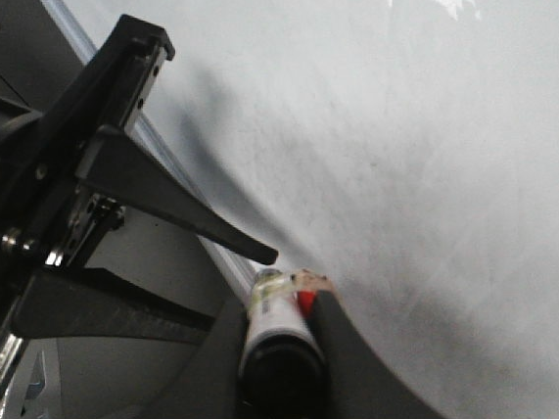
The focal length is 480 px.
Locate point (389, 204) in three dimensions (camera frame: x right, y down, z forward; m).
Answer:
(0.045, -0.002, 0.197)

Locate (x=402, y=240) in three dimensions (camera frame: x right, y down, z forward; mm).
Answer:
(50, 12, 196)

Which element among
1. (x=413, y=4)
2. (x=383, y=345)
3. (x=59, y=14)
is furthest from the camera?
(x=59, y=14)

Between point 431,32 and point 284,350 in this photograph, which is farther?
point 431,32

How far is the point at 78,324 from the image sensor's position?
15.7cm

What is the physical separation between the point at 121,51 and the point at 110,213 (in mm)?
72

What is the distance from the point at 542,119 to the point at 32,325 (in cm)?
17.5

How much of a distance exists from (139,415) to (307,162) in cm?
16.7

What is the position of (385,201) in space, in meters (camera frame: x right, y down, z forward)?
(0.044, -0.003, 0.199)

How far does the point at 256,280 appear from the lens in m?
0.137

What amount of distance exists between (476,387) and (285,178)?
120mm

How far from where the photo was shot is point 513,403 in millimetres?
175

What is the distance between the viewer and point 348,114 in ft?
0.670

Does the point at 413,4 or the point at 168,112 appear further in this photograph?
the point at 168,112

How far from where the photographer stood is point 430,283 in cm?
19.0

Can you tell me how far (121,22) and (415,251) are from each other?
0.486 feet

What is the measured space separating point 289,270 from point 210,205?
0.229ft

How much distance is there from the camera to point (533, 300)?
6.49 inches

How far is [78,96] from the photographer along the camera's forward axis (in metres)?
0.174

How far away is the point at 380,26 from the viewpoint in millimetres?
187

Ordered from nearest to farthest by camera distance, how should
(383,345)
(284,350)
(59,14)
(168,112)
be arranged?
1. (284,350)
2. (383,345)
3. (168,112)
4. (59,14)

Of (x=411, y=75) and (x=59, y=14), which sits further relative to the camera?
(x=59, y=14)

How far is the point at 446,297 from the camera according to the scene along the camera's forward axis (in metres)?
0.186
